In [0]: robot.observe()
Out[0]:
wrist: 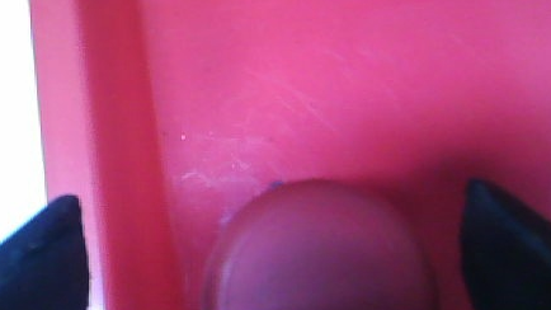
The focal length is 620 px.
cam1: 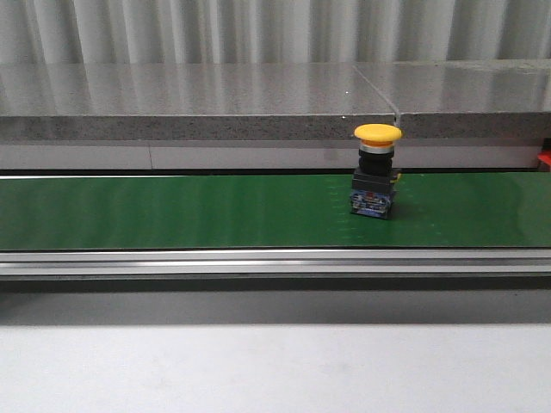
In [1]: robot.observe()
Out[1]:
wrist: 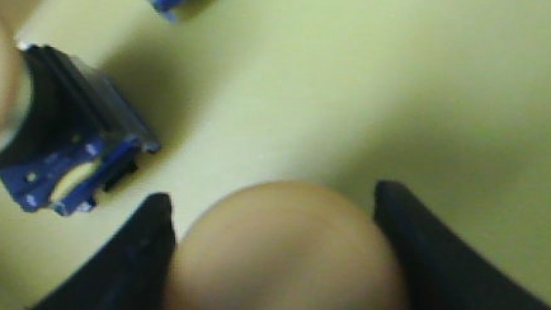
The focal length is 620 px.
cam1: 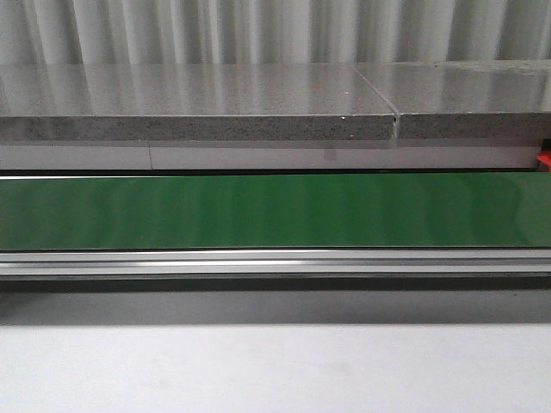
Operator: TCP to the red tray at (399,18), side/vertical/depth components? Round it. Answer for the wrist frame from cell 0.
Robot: right: 0.04 metres, then up: 0.02 metres, then forward: 0.08 metres
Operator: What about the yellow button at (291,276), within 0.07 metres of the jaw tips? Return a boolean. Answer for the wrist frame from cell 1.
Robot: true
